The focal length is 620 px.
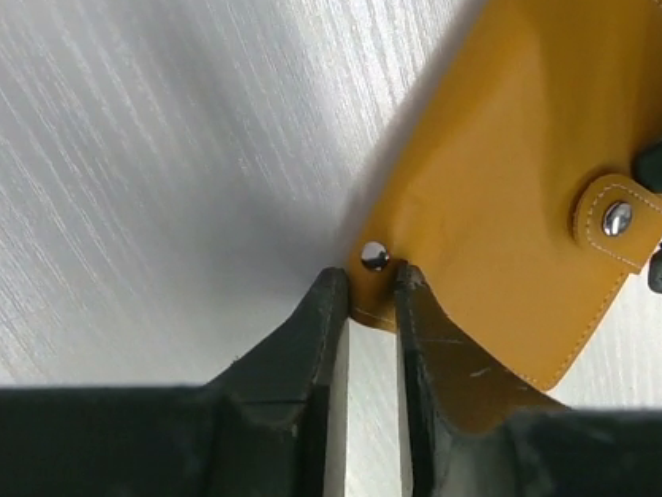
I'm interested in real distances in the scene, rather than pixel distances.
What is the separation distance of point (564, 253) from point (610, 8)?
62 mm

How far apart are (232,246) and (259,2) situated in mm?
52

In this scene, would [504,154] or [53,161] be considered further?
[504,154]

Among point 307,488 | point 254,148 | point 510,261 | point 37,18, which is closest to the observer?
point 307,488

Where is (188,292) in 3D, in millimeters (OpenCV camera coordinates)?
(-31, 9, 139)

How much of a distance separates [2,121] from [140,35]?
0.029m

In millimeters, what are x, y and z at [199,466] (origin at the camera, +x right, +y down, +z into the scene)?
(-7, 11, 34)

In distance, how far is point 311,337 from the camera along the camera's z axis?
0.099m

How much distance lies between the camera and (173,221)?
0.430 ft

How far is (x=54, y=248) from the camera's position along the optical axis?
12.5cm

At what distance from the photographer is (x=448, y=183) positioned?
0.142 m

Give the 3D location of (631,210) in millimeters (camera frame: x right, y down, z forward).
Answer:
(78, -10, 157)

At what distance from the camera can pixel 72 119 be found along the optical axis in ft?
0.381

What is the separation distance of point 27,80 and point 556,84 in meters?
0.110

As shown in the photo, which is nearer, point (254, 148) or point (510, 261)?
point (254, 148)

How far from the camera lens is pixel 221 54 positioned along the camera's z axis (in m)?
0.120

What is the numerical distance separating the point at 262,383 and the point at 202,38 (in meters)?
0.070

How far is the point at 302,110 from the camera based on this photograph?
0.428 feet

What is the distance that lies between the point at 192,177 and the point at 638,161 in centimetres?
11.0

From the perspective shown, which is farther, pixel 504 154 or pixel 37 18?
pixel 504 154

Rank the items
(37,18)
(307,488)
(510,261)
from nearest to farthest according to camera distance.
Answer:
(307,488)
(37,18)
(510,261)

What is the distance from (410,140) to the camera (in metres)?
0.141

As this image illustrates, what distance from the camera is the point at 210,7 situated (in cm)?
11.6
